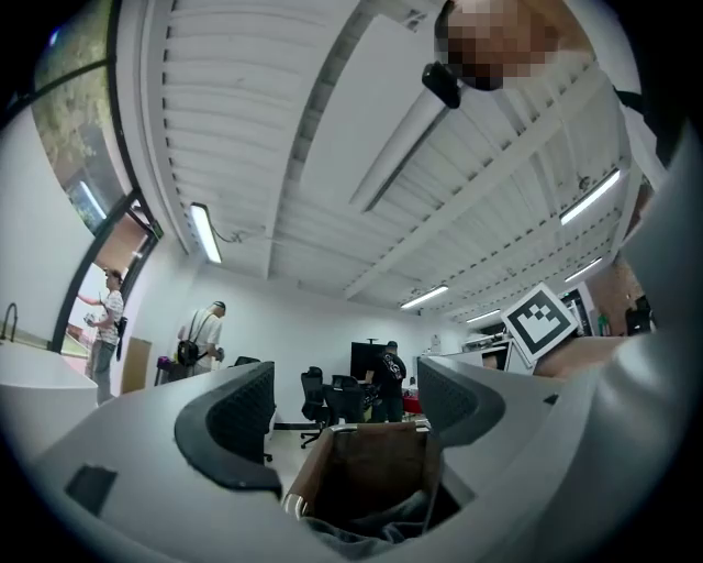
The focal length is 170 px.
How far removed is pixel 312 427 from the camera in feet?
8.10

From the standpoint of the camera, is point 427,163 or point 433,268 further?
point 433,268

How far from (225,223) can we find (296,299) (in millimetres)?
1961

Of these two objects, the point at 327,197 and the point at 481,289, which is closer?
the point at 327,197

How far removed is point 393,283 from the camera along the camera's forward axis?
3.54 meters

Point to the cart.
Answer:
[368,474]

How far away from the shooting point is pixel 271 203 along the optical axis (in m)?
1.66

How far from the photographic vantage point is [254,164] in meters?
1.40

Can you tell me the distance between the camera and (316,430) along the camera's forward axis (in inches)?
95.98

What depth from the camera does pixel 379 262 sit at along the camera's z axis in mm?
2845

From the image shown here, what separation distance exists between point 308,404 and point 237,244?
2.75 metres

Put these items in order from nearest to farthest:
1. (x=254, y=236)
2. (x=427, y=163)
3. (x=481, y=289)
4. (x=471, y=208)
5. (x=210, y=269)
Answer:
(x=427, y=163) < (x=471, y=208) < (x=254, y=236) < (x=210, y=269) < (x=481, y=289)

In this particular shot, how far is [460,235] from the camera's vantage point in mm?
2193

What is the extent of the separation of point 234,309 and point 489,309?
6798mm

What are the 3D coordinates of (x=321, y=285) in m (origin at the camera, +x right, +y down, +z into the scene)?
(-0.626, 0.162, 3.766)

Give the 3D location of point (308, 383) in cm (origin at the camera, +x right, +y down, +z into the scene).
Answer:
(-65.3, 170.4, 238.0)

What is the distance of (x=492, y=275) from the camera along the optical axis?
3.07m

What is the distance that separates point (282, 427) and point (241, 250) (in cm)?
324.5
